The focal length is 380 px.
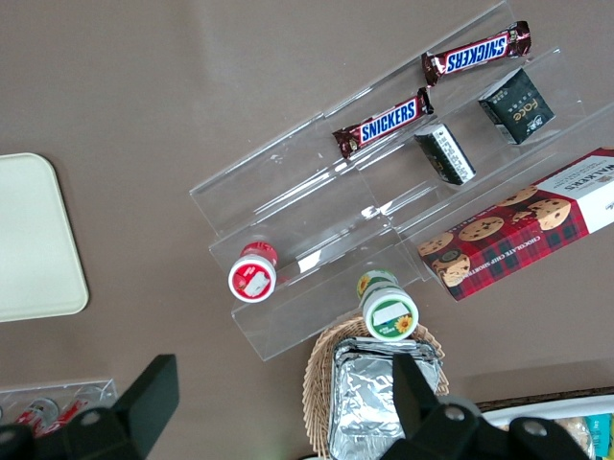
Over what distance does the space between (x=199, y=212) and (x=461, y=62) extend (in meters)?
0.414

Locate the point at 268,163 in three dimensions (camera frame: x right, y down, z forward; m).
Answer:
(-0.065, -0.093, 0.552)

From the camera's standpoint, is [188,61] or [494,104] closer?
[494,104]

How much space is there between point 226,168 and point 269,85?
0.130m

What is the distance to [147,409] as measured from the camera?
118mm

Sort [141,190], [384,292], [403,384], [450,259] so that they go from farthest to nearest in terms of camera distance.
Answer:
[141,190]
[450,259]
[384,292]
[403,384]

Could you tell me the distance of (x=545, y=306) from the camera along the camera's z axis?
24.14 inches

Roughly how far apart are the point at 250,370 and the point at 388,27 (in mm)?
562

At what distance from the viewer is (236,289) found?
0.408 m

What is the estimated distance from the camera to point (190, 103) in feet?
1.752

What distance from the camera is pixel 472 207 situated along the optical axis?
1.841 feet

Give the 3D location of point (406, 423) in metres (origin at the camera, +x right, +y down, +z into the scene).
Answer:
(0.030, 0.062, 0.121)

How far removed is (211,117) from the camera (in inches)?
21.24

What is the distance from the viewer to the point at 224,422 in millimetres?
658

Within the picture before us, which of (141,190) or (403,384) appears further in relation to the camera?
(141,190)

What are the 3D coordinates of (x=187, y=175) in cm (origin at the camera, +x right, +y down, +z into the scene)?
(-18.3, -7.5, 55.6)

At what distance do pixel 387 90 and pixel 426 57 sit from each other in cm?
6.3

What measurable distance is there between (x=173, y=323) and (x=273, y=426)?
0.251 metres

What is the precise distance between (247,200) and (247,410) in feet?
1.196

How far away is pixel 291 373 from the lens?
63.8cm

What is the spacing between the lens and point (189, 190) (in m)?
0.560

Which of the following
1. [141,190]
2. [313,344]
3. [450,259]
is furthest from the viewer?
[313,344]

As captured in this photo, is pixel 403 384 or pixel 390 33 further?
pixel 390 33
